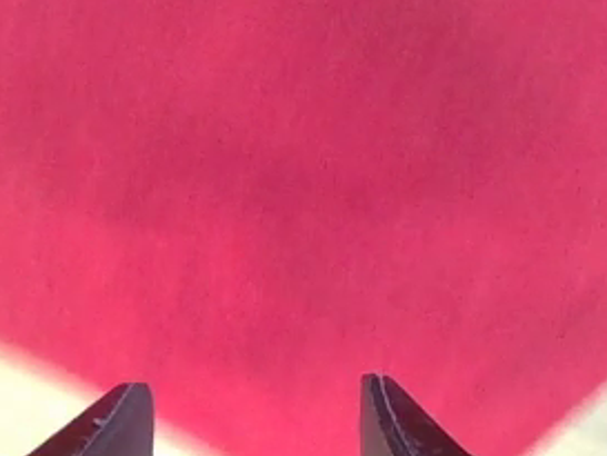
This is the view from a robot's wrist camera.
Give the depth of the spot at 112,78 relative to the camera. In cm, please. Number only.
16.8

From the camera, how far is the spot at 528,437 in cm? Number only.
22.1

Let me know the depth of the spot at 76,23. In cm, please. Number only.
16.2

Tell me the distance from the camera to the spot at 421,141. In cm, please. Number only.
17.8

